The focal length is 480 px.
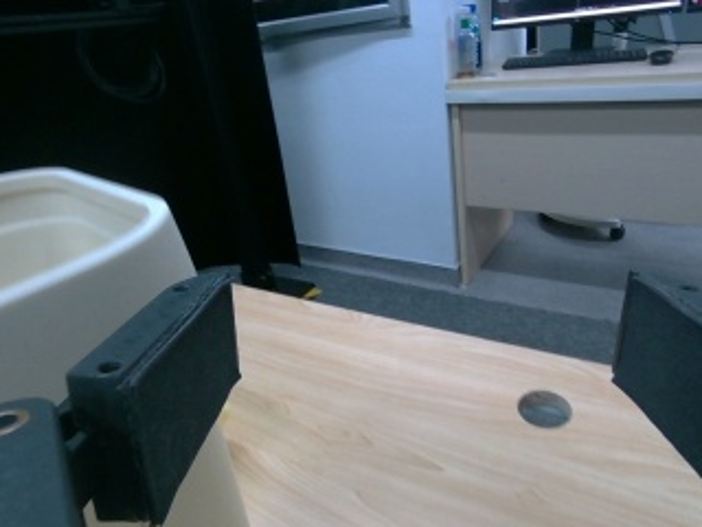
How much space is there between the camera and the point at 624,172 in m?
1.27

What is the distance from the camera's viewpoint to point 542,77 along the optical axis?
1323 millimetres

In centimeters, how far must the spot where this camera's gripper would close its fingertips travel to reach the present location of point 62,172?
21.5

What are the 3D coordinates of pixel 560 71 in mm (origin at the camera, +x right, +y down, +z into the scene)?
(619, -568, 1360)

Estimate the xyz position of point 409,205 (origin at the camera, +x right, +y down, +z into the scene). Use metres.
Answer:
(0.213, -0.210, 1.716)

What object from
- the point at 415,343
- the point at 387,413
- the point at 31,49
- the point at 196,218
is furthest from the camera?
the point at 196,218

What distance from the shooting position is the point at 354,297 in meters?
1.80

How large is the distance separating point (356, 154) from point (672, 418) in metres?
1.71

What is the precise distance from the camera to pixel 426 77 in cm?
145.8

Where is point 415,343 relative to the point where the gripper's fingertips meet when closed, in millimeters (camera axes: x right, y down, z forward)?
(61, 87, 451)

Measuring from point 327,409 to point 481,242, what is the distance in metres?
1.45

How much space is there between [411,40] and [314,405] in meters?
1.26

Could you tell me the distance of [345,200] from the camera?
6.145 ft

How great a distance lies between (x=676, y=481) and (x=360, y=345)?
338mm

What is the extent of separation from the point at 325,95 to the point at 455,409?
144.6 centimetres

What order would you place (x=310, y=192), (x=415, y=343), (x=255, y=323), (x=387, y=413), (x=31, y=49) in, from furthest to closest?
(x=310, y=192)
(x=31, y=49)
(x=255, y=323)
(x=415, y=343)
(x=387, y=413)

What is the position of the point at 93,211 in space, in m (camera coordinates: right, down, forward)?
(-0.118, -0.024, 0.227)

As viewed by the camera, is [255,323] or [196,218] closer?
[255,323]

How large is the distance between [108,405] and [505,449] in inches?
16.20

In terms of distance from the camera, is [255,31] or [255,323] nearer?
[255,323]

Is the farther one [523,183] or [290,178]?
[290,178]

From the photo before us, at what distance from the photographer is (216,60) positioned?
1509 mm

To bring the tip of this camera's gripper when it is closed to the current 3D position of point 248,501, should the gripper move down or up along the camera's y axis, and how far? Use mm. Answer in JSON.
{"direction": "down", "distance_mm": 194}

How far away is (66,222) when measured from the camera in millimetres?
251

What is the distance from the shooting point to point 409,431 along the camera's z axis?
44.8 cm

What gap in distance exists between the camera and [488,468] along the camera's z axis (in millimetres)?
397

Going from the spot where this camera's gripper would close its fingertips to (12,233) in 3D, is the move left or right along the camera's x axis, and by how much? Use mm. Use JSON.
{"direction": "left", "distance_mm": 186}
